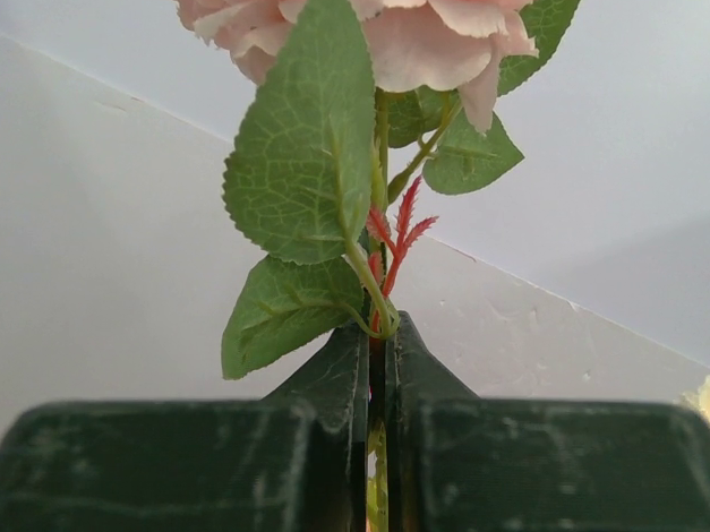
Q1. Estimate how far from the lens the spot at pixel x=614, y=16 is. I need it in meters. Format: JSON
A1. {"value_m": 0.401}

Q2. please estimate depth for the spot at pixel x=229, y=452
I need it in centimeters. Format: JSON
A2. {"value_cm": 3.3}

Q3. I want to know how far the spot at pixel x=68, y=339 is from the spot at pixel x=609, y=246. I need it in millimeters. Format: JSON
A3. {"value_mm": 450}

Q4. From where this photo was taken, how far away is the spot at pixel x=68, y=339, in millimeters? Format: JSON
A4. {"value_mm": 407}

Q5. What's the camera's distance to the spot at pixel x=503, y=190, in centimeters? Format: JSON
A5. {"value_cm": 40.1}

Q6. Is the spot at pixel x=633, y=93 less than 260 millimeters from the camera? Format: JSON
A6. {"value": false}

